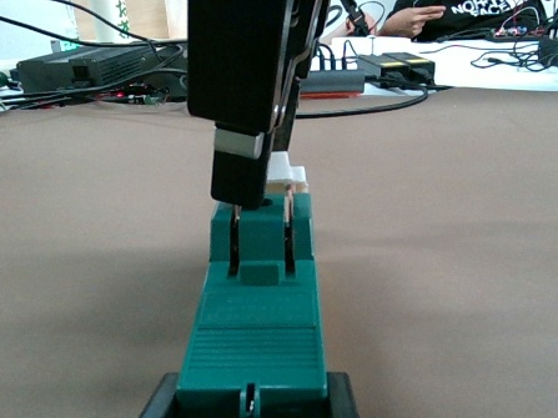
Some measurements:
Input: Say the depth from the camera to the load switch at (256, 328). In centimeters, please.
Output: Estimated at 15.5 centimeters.
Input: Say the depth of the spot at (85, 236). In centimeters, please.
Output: Estimated at 30.1 centimeters.
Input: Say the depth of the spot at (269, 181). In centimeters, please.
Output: Estimated at 21.5 centimeters.
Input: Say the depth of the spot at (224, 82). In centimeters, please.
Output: Estimated at 15.0 centimeters.
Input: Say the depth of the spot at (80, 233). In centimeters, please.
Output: Estimated at 30.5 centimeters.
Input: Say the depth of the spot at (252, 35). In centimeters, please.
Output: Estimated at 14.1 centimeters.
